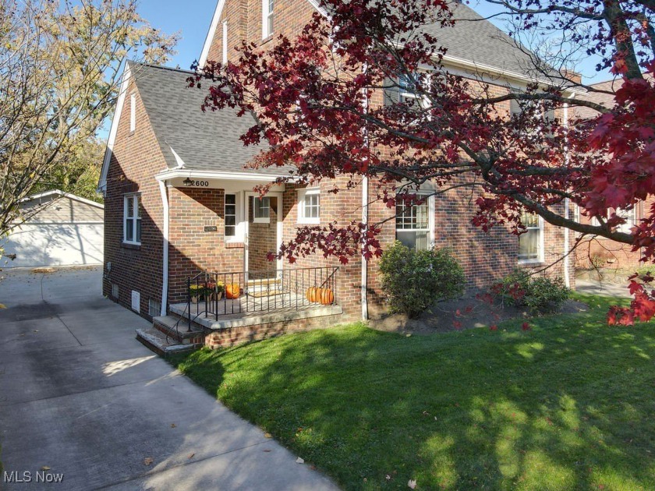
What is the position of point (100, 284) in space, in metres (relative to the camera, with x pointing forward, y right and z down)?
(18.95, -8.38, 1.42)

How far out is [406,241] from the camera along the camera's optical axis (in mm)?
11453

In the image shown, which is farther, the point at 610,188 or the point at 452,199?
the point at 452,199

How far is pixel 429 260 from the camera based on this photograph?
9836 millimetres

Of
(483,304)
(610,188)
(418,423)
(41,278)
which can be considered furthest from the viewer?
(41,278)

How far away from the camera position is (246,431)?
5734 mm

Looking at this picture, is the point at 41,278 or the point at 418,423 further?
the point at 41,278

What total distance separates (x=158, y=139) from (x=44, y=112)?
591 centimetres

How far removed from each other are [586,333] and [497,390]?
400 cm

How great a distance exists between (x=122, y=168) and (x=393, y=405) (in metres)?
10.9

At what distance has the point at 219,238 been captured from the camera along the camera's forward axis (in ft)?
37.3

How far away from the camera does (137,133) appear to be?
41.5 ft

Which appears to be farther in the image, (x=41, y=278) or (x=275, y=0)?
(x=41, y=278)

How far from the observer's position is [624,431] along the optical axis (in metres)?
5.37

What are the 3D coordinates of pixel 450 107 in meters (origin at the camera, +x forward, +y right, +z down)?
(4.82, 1.15, -1.30)

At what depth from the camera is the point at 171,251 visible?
1073cm

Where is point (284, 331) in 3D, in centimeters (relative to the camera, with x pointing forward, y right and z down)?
(961, -81, 161)

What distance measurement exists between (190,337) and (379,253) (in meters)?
5.31

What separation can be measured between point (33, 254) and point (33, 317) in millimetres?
14856

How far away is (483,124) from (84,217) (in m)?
26.3

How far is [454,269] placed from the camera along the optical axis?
991 cm

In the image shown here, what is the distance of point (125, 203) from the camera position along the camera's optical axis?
1382cm

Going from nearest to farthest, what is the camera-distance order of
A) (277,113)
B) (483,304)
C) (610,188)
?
(610,188) < (277,113) < (483,304)
